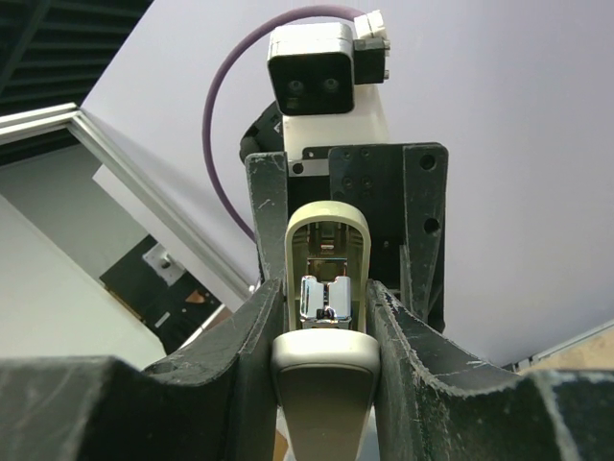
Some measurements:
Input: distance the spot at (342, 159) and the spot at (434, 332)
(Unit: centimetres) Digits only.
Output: 15
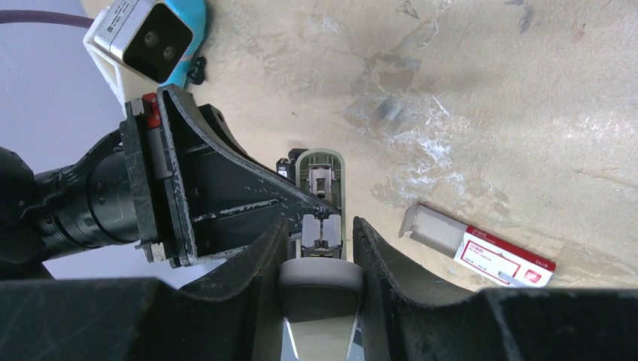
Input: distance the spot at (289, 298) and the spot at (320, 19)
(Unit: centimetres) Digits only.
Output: 24
